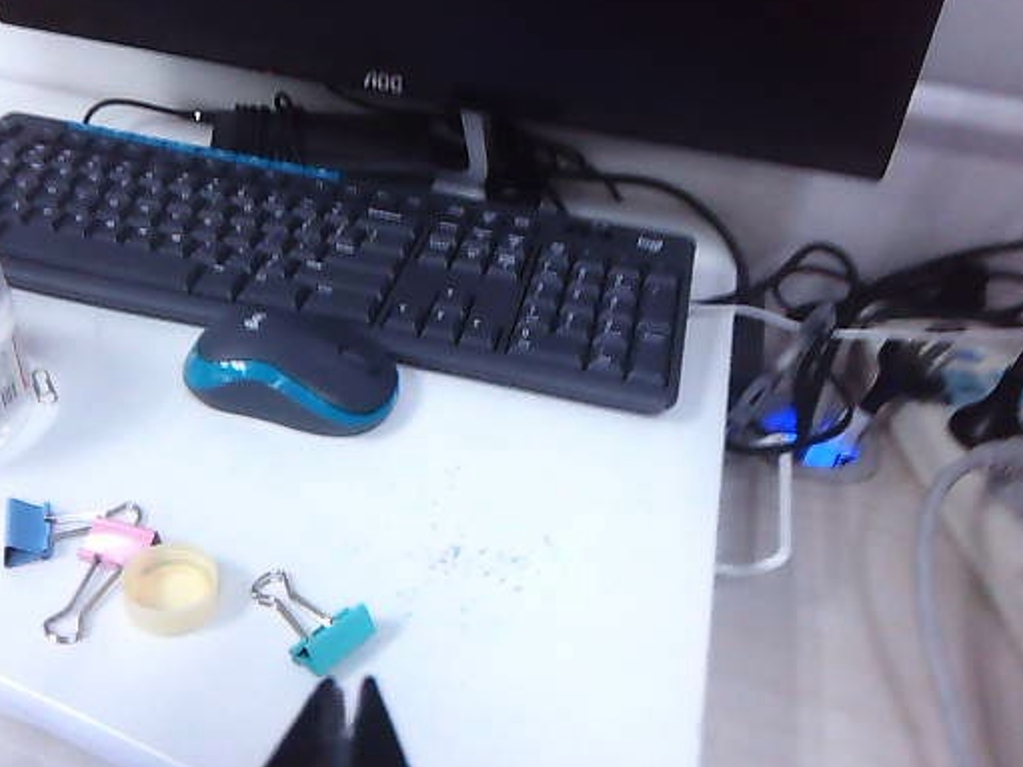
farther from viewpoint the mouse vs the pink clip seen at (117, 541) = The mouse.
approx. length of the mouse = 9 centimetres.
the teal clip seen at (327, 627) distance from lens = 30 centimetres.
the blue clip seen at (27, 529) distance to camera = 34 centimetres.
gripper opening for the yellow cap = 3 centimetres.
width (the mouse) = 5 centimetres.
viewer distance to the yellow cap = 32 centimetres.
